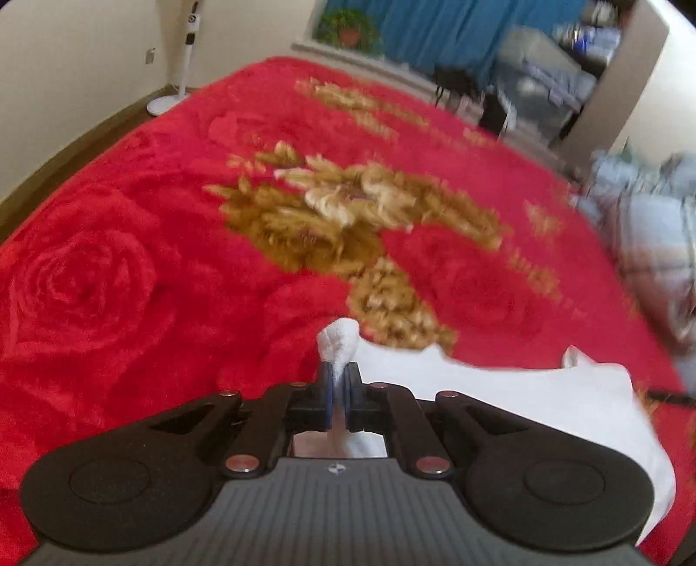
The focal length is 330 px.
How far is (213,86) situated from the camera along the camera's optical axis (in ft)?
2.039

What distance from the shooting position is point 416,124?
0.884 meters

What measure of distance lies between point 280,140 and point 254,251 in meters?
0.286

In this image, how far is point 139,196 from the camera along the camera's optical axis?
29.4 cm

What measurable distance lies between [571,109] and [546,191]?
1.290m

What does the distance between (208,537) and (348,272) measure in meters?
0.296

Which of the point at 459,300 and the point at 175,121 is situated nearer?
the point at 459,300

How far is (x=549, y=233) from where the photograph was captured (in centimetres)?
69.8

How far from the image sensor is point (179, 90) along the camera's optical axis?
1.567 metres

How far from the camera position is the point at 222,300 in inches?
9.84

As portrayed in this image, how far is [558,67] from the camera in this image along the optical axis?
4.895 feet

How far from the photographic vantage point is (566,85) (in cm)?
147.7

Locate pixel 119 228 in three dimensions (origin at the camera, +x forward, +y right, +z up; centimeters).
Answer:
(25.6, -21.1, 6.0)

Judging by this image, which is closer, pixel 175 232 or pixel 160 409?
pixel 160 409

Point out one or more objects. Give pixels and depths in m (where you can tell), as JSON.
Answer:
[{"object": "red flowered bed cover", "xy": [175, 261], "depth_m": 0.257}, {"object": "small white garment", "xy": [523, 401]}]

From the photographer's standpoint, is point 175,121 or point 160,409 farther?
point 175,121

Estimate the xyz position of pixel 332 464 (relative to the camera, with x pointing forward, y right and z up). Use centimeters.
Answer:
(6.1, -0.1, -3.6)

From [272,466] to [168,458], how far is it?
0.075 ft
